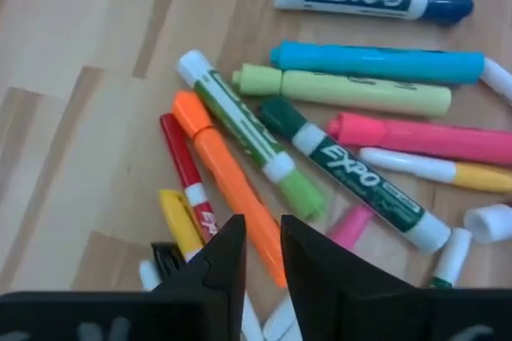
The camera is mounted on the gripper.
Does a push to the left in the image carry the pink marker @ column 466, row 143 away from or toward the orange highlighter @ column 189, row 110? toward
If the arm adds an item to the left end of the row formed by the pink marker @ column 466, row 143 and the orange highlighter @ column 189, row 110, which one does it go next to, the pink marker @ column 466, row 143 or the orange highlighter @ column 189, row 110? the orange highlighter
